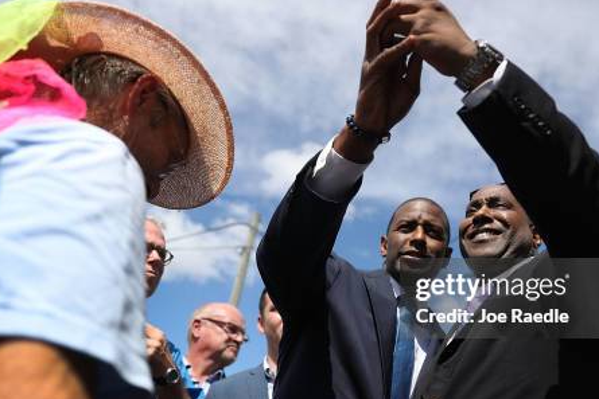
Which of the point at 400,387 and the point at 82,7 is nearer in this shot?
the point at 82,7

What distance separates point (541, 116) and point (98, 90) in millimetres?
1041

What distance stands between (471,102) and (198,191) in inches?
35.4

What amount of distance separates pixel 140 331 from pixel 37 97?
46cm

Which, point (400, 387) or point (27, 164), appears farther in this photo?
point (400, 387)

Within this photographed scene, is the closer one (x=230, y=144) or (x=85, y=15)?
(x=85, y=15)

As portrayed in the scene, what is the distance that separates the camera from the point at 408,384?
2.04 meters

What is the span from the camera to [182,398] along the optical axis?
2.42m

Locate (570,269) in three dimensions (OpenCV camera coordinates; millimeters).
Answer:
(717, 185, 1565)

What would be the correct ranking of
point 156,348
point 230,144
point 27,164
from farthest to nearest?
point 156,348 > point 230,144 > point 27,164

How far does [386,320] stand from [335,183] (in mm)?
560

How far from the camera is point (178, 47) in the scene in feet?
5.08

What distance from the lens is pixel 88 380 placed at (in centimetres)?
69

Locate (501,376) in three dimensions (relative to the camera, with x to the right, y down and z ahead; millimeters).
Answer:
(583, 513, 1709)

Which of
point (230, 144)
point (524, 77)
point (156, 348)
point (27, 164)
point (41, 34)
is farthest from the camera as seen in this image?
point (156, 348)

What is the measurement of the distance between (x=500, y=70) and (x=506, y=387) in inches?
34.8

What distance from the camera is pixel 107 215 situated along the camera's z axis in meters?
0.76

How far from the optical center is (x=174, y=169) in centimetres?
181

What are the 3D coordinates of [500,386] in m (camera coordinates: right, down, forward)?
(0.57, 0.53, 1.69)

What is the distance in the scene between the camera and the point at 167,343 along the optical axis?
2.46m

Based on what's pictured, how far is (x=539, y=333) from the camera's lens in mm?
1739

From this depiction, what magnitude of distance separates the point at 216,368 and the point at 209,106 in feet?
9.83

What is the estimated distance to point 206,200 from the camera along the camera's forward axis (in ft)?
6.55
